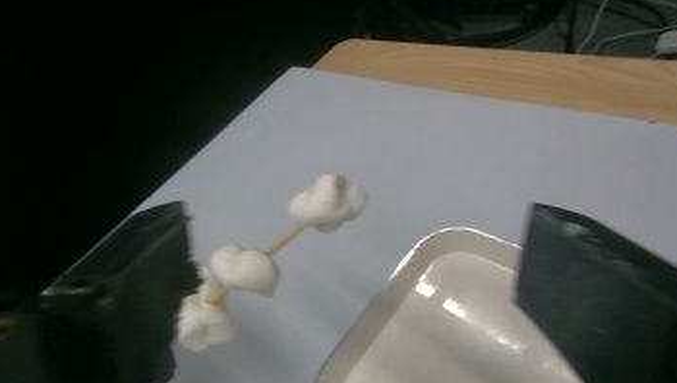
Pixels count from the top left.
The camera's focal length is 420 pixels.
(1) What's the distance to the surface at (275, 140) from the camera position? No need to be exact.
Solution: Looks like 0.46 meters.
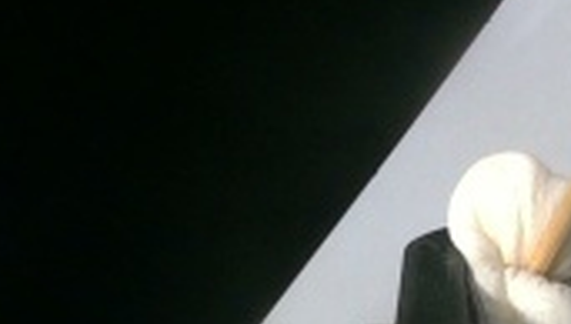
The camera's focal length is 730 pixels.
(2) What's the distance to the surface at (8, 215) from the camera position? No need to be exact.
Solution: Looks like 0.98 meters.
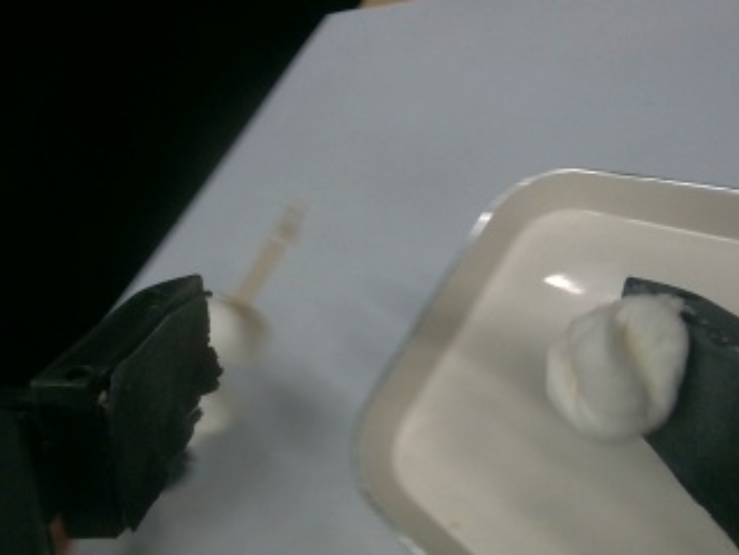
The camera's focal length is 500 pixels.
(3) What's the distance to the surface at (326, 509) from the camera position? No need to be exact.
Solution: Looks like 0.22 meters.
